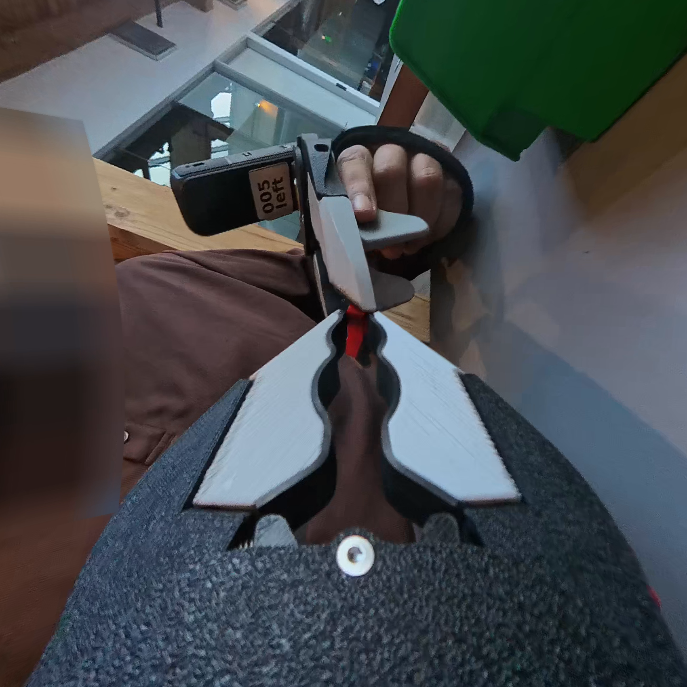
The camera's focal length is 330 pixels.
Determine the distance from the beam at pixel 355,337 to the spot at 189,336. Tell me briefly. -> Around 0.219 meters, point to point.
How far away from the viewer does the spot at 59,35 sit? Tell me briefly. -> Roughly 2.914 meters from the viewpoint.
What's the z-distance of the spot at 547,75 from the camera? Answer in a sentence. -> I'd say 0.124 meters.
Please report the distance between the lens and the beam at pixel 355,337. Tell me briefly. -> Estimated at 0.148 meters.
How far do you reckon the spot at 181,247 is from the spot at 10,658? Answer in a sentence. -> They're about 0.587 meters apart.
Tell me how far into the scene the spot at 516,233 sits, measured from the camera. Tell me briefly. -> Looks like 0.181 meters.
